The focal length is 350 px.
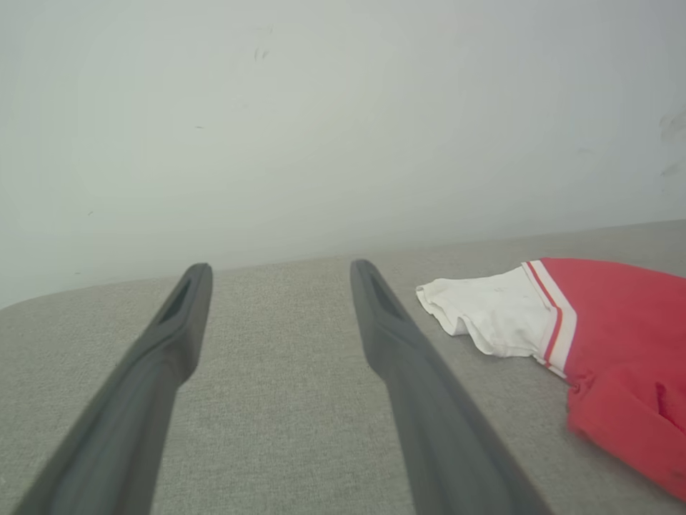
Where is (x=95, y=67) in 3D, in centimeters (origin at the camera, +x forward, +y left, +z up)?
(43.8, 34.7, 26.8)

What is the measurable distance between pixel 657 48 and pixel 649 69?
0.107ft

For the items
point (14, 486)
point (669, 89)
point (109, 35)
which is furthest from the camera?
point (669, 89)

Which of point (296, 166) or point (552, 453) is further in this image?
point (296, 166)

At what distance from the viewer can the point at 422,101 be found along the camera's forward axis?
1.831ft

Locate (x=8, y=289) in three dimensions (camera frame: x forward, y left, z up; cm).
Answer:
(55.8, 61.3, -6.0)

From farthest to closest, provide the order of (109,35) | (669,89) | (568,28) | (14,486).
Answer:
1. (669,89)
2. (568,28)
3. (109,35)
4. (14,486)

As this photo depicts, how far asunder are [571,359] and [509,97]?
467mm

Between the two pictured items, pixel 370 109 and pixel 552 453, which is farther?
pixel 370 109

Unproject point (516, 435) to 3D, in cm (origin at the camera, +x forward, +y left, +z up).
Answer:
(23.4, -10.8, -11.2)

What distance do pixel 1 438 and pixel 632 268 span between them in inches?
21.36

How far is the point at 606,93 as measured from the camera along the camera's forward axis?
61.8 cm

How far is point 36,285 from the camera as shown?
22.24 inches

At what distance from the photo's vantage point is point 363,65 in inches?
20.31

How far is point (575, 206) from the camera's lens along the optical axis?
2.326ft

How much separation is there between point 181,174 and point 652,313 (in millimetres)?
582

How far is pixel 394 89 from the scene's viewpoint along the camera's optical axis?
1.773 ft

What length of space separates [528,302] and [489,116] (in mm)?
374

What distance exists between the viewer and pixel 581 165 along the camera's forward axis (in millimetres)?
670

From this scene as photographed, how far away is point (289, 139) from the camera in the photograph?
0.540 metres

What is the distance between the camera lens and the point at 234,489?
19.9cm

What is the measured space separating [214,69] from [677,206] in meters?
0.926

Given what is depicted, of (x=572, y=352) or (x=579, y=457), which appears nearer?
(x=579, y=457)
